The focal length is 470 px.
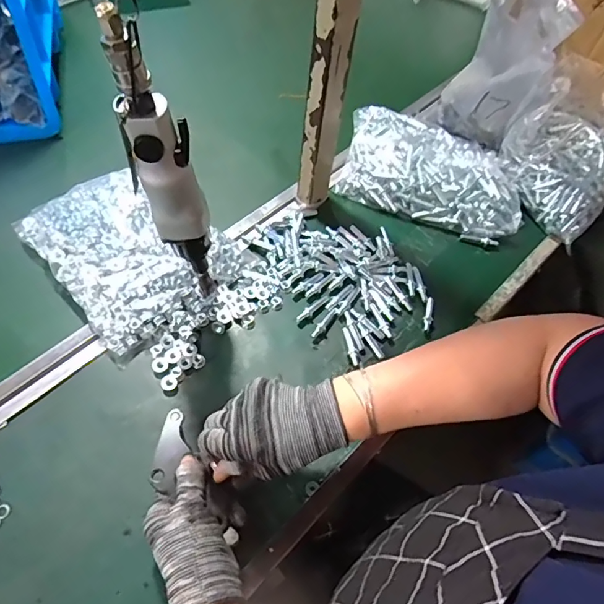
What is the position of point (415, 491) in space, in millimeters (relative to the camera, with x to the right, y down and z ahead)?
(145, 242, 600)

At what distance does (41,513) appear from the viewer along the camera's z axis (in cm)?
43.3

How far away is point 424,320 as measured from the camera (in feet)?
1.886

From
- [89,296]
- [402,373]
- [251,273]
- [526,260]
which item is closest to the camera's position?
[402,373]

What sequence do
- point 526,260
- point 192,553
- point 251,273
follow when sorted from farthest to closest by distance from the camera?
point 526,260
point 251,273
point 192,553

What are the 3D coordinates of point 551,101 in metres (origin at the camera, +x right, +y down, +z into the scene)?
(0.332, -0.267, 0.639)

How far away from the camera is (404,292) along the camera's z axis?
1.946 feet

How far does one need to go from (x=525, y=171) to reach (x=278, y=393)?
50.9 centimetres

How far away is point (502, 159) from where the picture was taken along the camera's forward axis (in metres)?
0.705

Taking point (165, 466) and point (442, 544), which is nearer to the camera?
point (442, 544)

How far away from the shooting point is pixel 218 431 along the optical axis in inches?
15.38

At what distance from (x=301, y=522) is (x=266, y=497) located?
0.136ft

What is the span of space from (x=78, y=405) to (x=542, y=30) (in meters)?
0.716

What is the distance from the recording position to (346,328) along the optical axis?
562 millimetres

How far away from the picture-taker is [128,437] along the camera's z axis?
0.475 m

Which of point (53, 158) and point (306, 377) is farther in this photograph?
point (53, 158)

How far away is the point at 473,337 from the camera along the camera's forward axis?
41.5cm

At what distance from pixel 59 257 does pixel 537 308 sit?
1.100m

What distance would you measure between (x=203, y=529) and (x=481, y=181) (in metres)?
0.554

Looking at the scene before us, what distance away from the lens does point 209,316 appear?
55.3 centimetres

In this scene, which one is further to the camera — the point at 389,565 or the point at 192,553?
the point at 192,553

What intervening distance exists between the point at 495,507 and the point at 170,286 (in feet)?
1.313

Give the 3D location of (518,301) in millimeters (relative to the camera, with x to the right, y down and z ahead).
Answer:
(567, 0, 1242)
